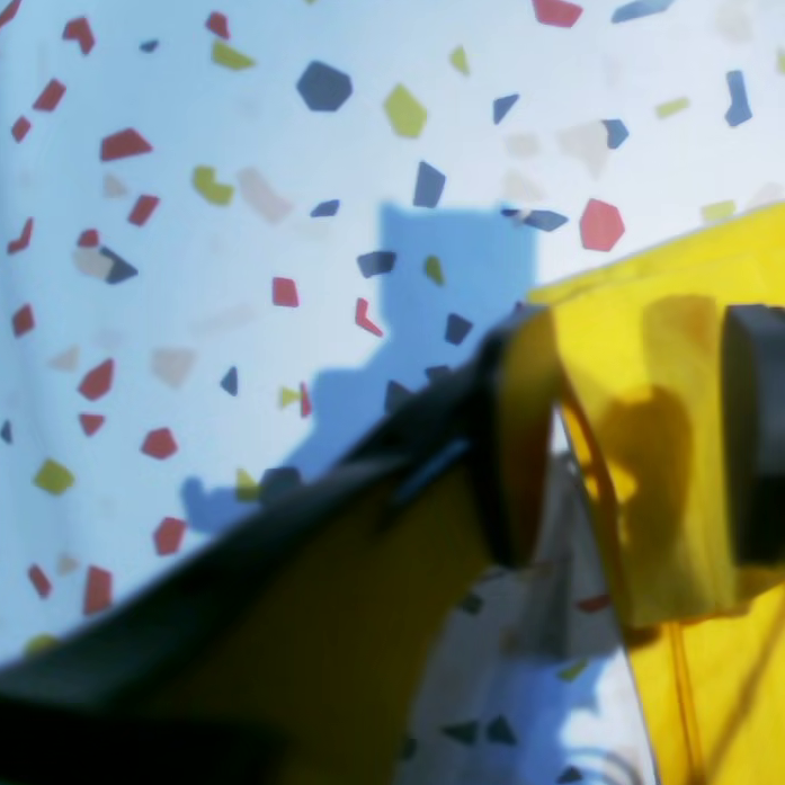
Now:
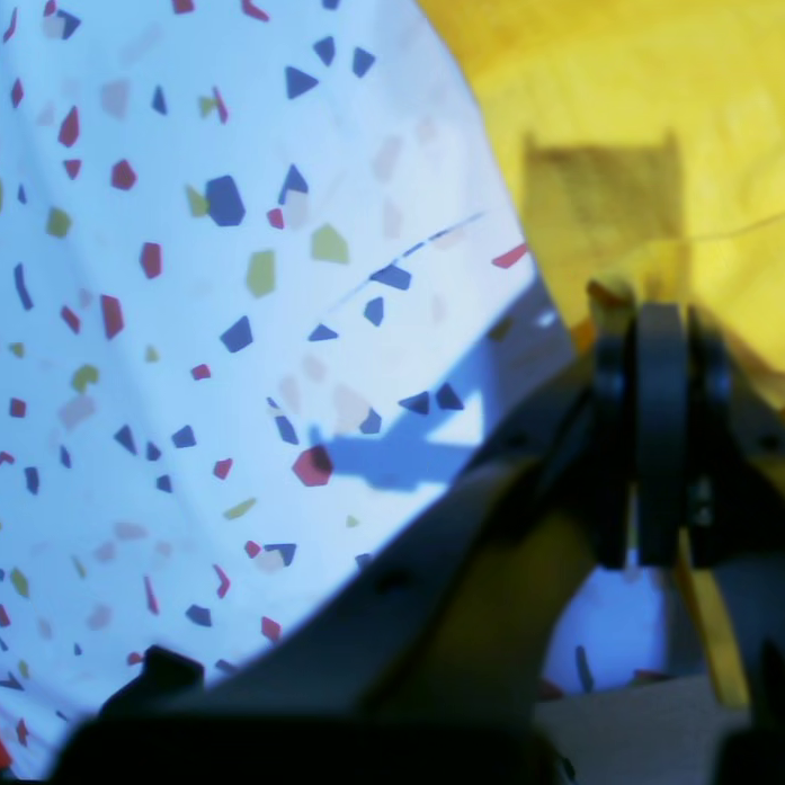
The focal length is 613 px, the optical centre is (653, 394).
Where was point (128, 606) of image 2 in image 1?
out of view
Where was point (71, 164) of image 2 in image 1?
[90, 422]
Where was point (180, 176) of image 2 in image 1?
[232, 460]
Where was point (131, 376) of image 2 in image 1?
hidden
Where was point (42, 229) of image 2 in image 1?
[26, 481]
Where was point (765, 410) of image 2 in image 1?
on the gripper
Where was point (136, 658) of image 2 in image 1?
out of view
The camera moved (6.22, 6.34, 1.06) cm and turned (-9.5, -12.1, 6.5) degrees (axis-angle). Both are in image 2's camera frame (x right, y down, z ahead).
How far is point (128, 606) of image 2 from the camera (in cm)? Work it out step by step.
Match in image 1: out of view, so can't triangulate
Depth by eye: about 21.6 cm
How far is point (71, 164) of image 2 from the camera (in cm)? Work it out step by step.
Match in image 1: (90, 422)
Lens distortion: too large to triangulate
Depth by eye: about 18.5 cm
